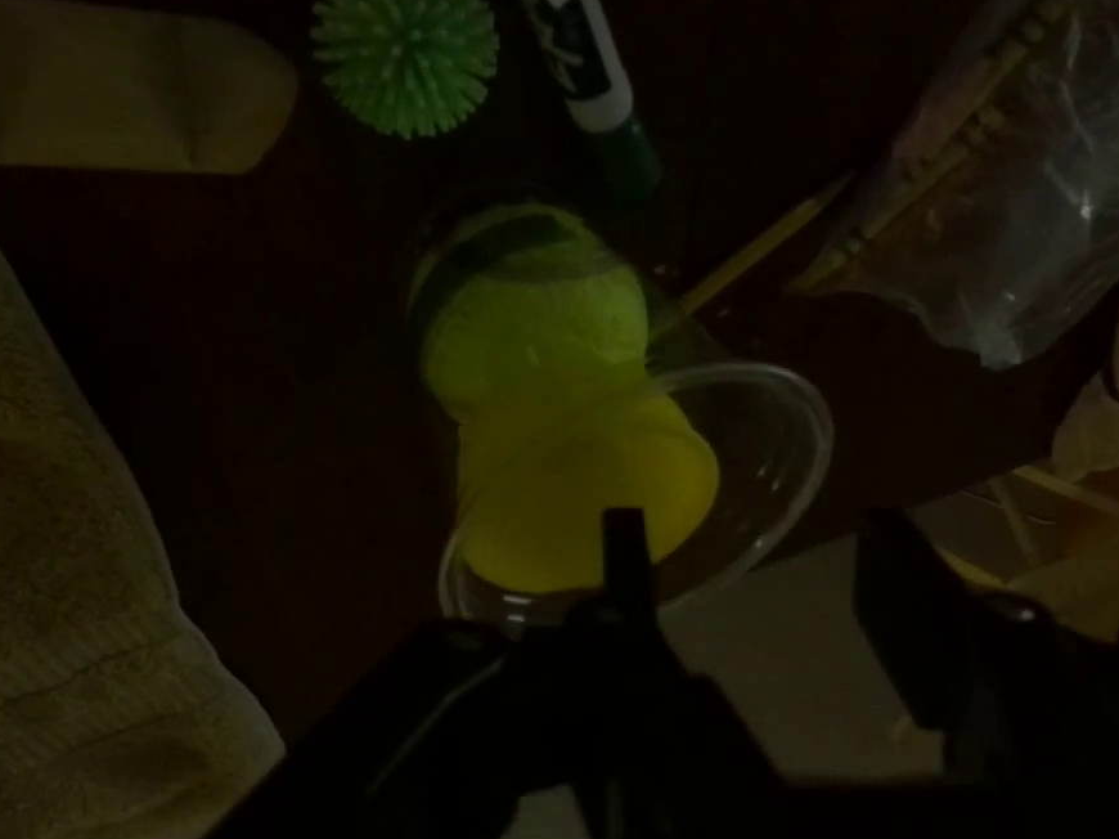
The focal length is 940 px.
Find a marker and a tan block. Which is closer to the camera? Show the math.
Marker: at (591, 70), depth ≈ 22.2 cm
Tan block: at (73, 82), depth ≈ 18.1 cm
Comparison: 18.1 < 22.2
Answer: tan block
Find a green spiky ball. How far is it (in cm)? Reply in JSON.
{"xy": [405, 54], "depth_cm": 19.6}
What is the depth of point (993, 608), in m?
0.127
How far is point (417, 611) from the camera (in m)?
0.395
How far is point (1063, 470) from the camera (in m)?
0.548
